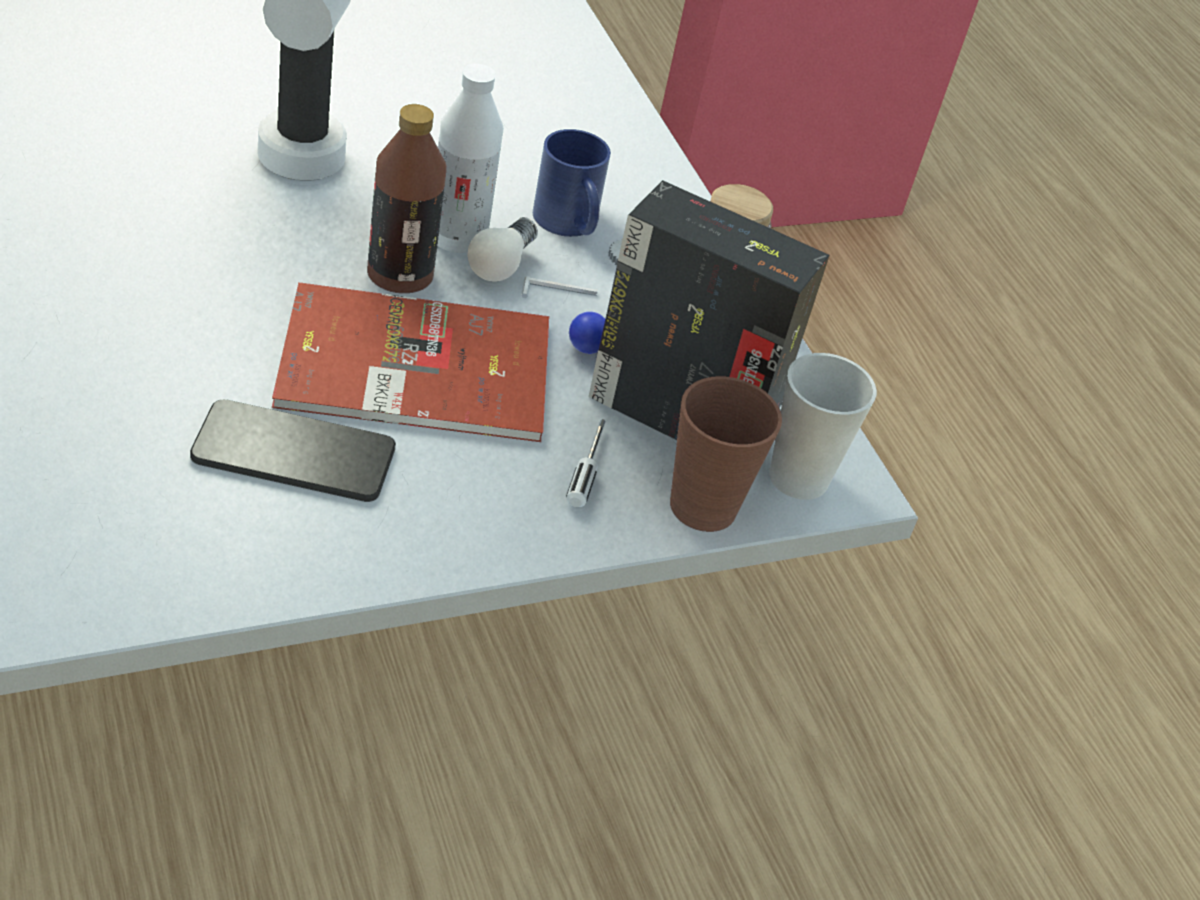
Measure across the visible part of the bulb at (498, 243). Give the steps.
Real span ≈ 4.5 cm
Edge pixels: (480, 232), (520, 257)
Span in pixels = √((520 - 480)² + (257 - 232)²) = 47 px
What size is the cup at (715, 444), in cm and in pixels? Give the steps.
Real span ≈ 12.8 cm
Edge pixels: (678, 519), (746, 382)
Span in pixels = √((746 - 678)² + (519 - 382)²) = 153 px
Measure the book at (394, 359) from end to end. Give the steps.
Real span ≈ 23.1 cm
Edge pixels: (284, 345), (545, 379)
Span in pixels = √((545 - 284)² + (379 - 345)²) = 263 px
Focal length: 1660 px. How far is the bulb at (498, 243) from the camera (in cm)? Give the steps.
Distance = focal length × real span / span in pixels = 1660 × 4.5 / 47 = 158.9 cm
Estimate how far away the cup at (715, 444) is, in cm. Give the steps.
Distance = focal length × real span / span in pixels = 1660 × 12.8 / 153 = 138.9 cm
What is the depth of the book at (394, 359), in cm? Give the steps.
Distance = focal length × real span / span in pixels = 1660 × 23.1 / 263 = 145.8 cm
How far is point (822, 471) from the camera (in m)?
1.412
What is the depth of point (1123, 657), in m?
2.383
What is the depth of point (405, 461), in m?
1.394
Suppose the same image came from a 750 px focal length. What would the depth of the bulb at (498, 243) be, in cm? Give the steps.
Distance = focal length × real span / span in pixels = 750 × 4.5 / 47 = 71.8 cm
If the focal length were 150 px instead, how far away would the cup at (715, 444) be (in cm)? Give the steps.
Distance = focal length × real span / span in pixels = 150 × 12.8 / 153 = 12.5 cm
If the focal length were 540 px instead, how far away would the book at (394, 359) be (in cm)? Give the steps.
Distance = focal length × real span / span in pixels = 540 × 23.1 / 263 = 47.4 cm
